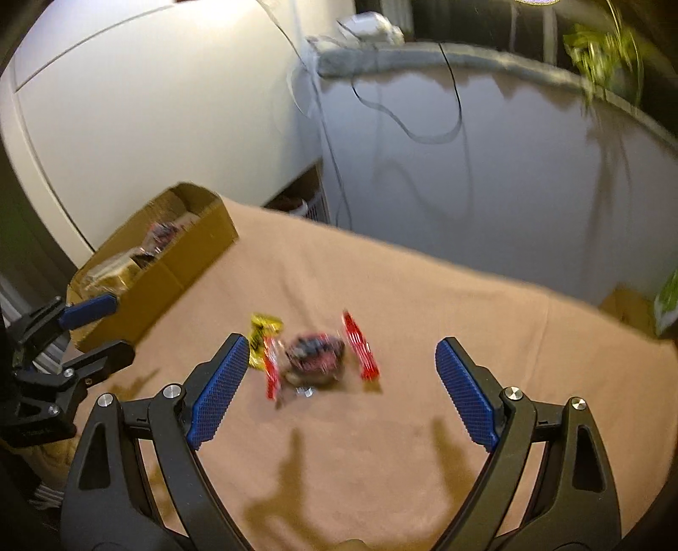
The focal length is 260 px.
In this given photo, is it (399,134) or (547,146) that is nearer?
(547,146)

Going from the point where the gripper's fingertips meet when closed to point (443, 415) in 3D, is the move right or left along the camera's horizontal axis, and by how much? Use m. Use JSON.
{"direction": "right", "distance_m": 0.071}

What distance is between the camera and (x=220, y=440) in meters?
0.158

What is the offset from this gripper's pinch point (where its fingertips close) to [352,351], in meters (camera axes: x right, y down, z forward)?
(0.008, 0.030, 0.070)

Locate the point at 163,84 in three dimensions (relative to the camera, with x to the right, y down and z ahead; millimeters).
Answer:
(-298, -307, 280)

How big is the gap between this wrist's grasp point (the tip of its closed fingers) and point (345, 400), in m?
0.077

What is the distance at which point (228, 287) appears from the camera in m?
0.264

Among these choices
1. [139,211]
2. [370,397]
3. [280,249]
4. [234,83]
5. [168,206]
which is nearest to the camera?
[370,397]

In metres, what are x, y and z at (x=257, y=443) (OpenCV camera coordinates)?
(-0.062, 0.132, 0.157)

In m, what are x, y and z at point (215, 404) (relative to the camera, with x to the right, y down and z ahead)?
(-0.042, 0.047, 0.073)

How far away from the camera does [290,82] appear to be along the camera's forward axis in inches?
20.12

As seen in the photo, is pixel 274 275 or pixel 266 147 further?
pixel 266 147

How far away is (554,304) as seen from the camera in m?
0.185

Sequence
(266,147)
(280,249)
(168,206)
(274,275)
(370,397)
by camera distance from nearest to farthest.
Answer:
(370,397)
(274,275)
(280,249)
(168,206)
(266,147)

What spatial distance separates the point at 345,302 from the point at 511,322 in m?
0.150

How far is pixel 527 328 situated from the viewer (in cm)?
17.8

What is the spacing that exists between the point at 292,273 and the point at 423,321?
0.136 m

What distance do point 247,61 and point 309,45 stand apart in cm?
20.0

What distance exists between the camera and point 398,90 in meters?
0.470

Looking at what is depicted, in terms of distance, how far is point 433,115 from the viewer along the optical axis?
47.3cm

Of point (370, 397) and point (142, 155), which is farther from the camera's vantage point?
point (142, 155)

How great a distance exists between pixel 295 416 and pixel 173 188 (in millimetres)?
379

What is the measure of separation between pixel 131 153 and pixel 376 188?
611 millimetres

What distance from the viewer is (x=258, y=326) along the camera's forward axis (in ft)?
0.710

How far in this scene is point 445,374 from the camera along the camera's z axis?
97 millimetres

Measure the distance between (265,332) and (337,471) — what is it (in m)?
0.128

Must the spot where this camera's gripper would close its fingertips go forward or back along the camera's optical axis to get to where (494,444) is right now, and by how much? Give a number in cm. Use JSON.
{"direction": "back", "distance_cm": 7.7}
